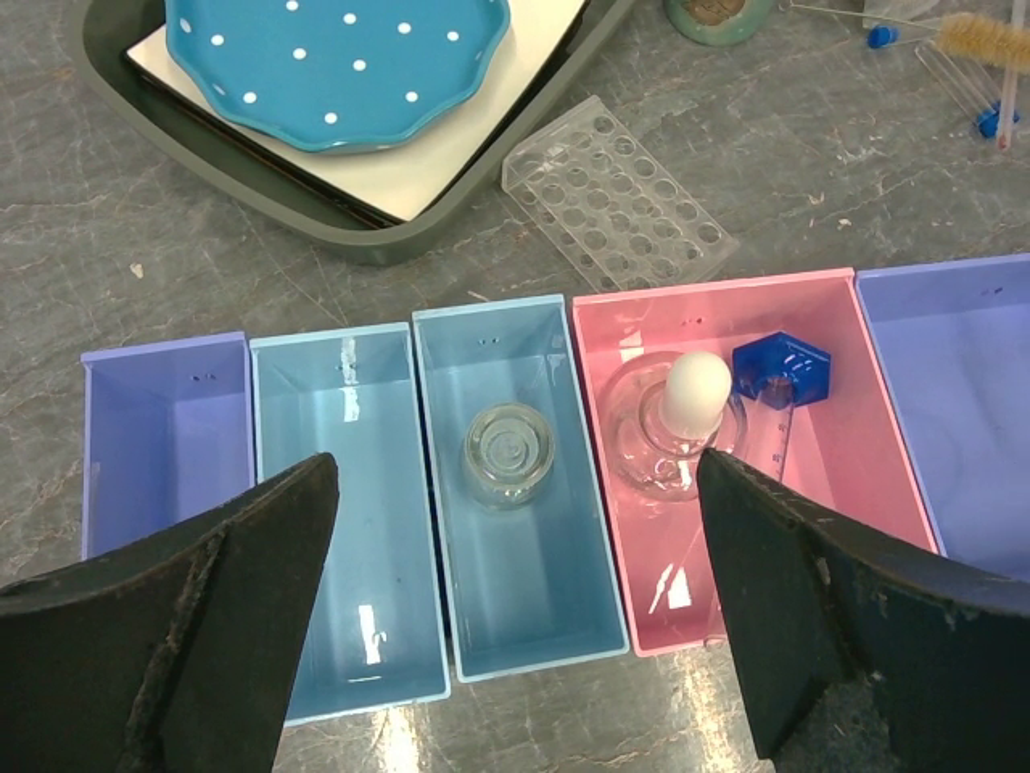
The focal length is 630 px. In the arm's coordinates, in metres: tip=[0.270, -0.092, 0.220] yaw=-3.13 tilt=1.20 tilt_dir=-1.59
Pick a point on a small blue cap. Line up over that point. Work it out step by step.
Small blue cap: at (778, 355)
Going straight down, the gripper lands at: (499, 543)
Offset right in the picture ≈ 0.149 m
Offset up in the picture ≈ 0.093 m
Picture right, in the arm's axes = (cos(yaw), sin(yaw)) = (cos(-3.13), sin(-3.13)) = (-1.000, -0.012)
Picture up, in the arm's axes = (-sin(yaw), cos(yaw)) = (0.012, -1.000)
Move = offset right · picture right + offset up · picture up = 0.149 · (-1.000, -0.012) + 0.093 · (0.012, -1.000) = (-0.148, -0.095) m
Target = tip + move = (0.270, -0.092) + (-0.148, -0.095) = (0.122, -0.187) m
Distance to move = √((-0.148)² + (-0.095)²) = 0.176 m
Lined up already (within 0.02 m)? 0.176 ≥ 0.02, so no
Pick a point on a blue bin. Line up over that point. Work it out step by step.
Blue bin: at (531, 578)
Going straight down, the gripper lands at: (499, 543)
Offset right in the picture ≈ 0.018 m
Offset up in the picture ≈ -0.019 m
Picture right, in the arm's axes = (cos(yaw), sin(yaw)) = (cos(-3.13), sin(-3.13)) = (-1.000, -0.012)
Picture up, in the arm's axes = (-sin(yaw), cos(yaw)) = (0.012, -1.000)
Move = offset right · picture right + offset up · picture up = 0.018 · (-1.000, -0.012) + (-0.019) · (0.012, -1.000) = (-0.018, 0.019) m
Target = tip + move = (0.270, -0.092) + (-0.018, 0.019) = (0.252, -0.073) m
Distance to move = √((-0.018)² + 0.019²) = 0.026 m
Lined up already (within 0.02 m)? 0.026 ≥ 0.02, so no
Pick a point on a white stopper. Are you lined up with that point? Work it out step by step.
White stopper: at (699, 382)
Going straight down, the gripper lands at: (499, 543)
Offset right in the picture ≈ 0.081 m
Offset up in the picture ≈ 0.055 m
Picture right, in the arm's axes = (cos(yaw), sin(yaw)) = (cos(-3.13), sin(-3.13)) = (-1.000, -0.012)
Picture up, in the arm's axes = (-sin(yaw), cos(yaw)) = (0.012, -1.000)
Move = offset right · picture right + offset up · picture up = 0.081 · (-1.000, -0.012) + 0.055 · (0.012, -1.000) = (-0.080, -0.056) m
Target = tip + move = (0.270, -0.092) + (-0.080, -0.056) = (0.190, -0.148) m
Distance to move = √((-0.080)² + (-0.056)²) = 0.098 m
Lined up (within 0.02 m)? 0.098 ≥ 0.02, so no
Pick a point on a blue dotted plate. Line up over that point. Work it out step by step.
Blue dotted plate: at (345, 76)
Going straight down, the gripper lands at: (499, 543)
Offset right in the picture ≈ -0.093 m
Offset up in the picture ≈ 0.261 m
Picture right, in the arm's axes = (cos(yaw), sin(yaw)) = (cos(-3.13), sin(-3.13)) = (-1.000, -0.012)
Picture up, in the arm's axes = (-sin(yaw), cos(yaw)) = (0.012, -1.000)
Move = offset right · picture right + offset up · picture up = -0.093 · (-1.000, -0.012) + 0.261 · (0.012, -1.000) = (0.096, -0.260) m
Target = tip + move = (0.270, -0.092) + (0.096, -0.260) = (0.366, -0.352) m
Distance to move = √(0.096² + (-0.260)²) = 0.277 m
Lined up already (within 0.02 m)? 0.277 ≥ 0.02, so no
